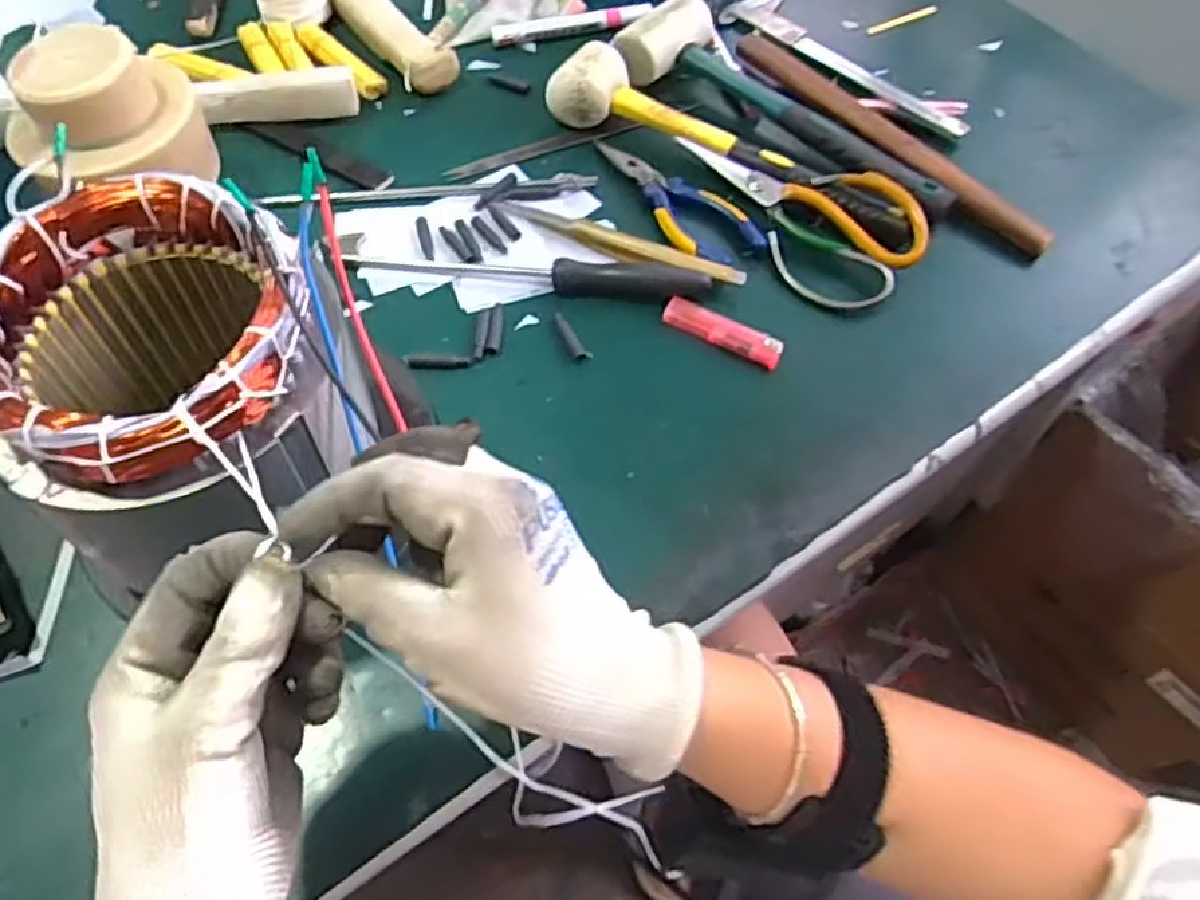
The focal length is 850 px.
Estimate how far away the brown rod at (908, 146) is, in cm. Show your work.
Opposite edges: (740, 38), (1046, 250)
Actual size across the view: about 28.4 cm
Size in pixels = sqrt((1046 - 740)^2 + (250 - 38)^2) = 372 px
Distance from the camera = focal length * actual size / size in pixels = 850 * 28.4 / 372 = 64.9 cm
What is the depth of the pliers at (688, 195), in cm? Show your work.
Opposite edges: (604, 158), (764, 234)
Actual size across the view: about 12.8 cm
Size in pixels = sqrt((764 - 604)^2 + (234 - 158)^2) = 177 px
Distance from the camera = focal length * actual size / size in pixels = 850 * 12.8 / 177 = 61.5 cm
